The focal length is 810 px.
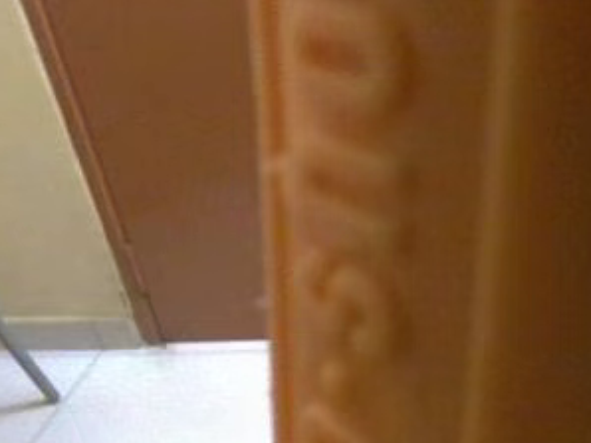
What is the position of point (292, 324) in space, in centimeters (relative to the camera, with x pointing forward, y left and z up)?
(6.0, 0.0, -0.8)

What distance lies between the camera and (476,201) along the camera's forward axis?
0.047 m

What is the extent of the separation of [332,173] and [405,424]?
0.057 feet

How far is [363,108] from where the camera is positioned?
50mm

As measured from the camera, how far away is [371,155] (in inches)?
1.98

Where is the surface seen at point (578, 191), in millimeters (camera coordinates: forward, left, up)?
(44, -16, 2)

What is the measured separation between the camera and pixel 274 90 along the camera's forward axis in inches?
2.20

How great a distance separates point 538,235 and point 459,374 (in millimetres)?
11

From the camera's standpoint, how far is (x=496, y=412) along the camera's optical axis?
0.049 meters

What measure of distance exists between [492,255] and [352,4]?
17mm

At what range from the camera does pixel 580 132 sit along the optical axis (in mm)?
43

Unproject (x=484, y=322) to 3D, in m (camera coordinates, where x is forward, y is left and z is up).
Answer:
(0.048, -0.012, -0.006)

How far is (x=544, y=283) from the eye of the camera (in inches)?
1.80

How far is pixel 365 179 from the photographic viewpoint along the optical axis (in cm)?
5.1

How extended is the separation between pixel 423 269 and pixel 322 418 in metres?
0.016

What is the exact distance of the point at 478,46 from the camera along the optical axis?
4.5 cm
